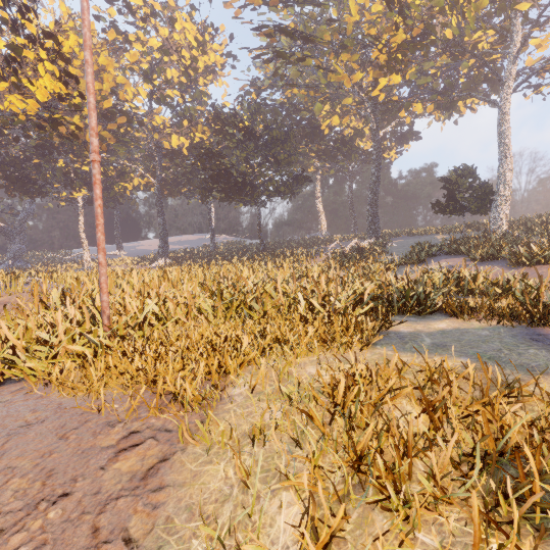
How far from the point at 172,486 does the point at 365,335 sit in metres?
4.06

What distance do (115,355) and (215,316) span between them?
238cm

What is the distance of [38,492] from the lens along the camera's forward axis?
3.23 metres

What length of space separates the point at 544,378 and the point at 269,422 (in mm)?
3656

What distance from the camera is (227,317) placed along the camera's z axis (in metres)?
8.24

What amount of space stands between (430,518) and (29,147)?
186 ft

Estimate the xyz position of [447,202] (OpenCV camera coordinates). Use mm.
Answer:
(14930, -6253, 27336)

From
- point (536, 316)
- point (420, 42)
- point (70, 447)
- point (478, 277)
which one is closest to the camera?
point (70, 447)

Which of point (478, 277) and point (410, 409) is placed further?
point (478, 277)

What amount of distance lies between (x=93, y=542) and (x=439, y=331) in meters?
6.40

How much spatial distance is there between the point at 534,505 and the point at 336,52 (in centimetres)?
3135

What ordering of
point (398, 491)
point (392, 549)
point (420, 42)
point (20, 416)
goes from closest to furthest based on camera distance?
point (392, 549), point (398, 491), point (20, 416), point (420, 42)

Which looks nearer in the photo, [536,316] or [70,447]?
[70,447]

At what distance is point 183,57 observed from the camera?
143 ft

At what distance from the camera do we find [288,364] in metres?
4.73

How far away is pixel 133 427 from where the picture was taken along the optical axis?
4094 mm

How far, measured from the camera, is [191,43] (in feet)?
135

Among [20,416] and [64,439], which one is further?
[20,416]

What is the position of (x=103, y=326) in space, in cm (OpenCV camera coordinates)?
(-355, 106, 702)

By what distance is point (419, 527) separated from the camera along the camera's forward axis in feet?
7.02

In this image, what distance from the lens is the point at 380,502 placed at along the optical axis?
7.78ft

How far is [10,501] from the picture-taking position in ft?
10.3

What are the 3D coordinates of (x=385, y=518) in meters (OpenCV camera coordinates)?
(0.79, 1.73, 2.30)
